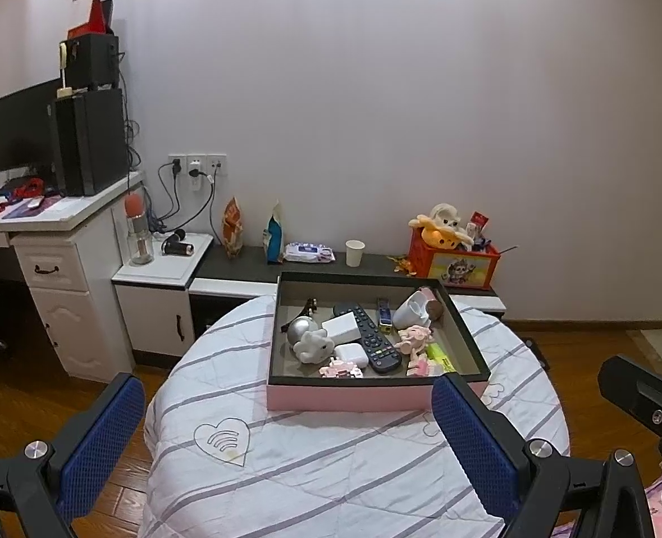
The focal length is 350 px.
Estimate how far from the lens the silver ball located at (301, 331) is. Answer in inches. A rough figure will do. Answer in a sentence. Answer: The camera is separated from the silver ball located at (301, 331) by 18 in.
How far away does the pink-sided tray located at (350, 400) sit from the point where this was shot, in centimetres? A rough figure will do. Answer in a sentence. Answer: The pink-sided tray located at (350, 400) appears at a camera distance of 39 cm.
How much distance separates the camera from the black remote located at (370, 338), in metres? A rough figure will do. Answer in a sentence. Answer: From the lens, the black remote located at (370, 338) is about 0.50 m away.
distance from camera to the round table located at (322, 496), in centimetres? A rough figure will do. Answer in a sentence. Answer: In camera coordinates, the round table located at (322, 496) has a depth of 29 cm.
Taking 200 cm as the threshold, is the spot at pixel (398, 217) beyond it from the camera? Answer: nope
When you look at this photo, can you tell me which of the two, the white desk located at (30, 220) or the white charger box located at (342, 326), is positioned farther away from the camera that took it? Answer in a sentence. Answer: Of the white desk located at (30, 220) and the white charger box located at (342, 326), the more distant from the viewpoint is the white desk.
